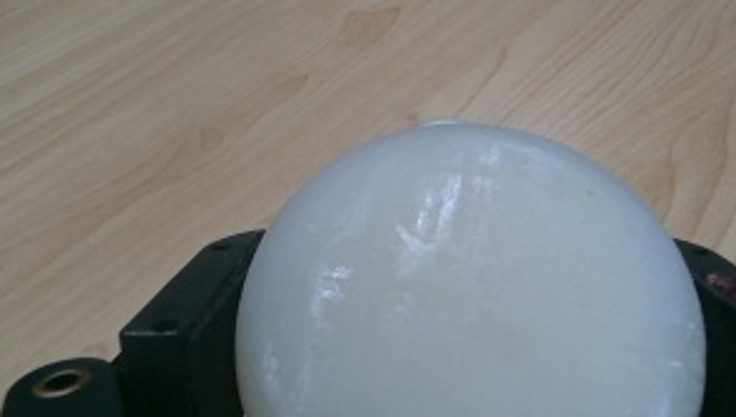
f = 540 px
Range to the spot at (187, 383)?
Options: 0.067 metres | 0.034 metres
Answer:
0.067 metres
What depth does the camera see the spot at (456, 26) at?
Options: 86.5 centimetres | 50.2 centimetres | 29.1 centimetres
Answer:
29.1 centimetres
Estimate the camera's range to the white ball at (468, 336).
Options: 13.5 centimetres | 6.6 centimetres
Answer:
6.6 centimetres
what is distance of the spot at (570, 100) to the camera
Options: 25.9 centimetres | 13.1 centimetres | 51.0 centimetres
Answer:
25.9 centimetres
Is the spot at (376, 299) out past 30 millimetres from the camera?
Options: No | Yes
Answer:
Yes
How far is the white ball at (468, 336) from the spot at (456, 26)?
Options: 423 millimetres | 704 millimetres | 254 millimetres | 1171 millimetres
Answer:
254 millimetres
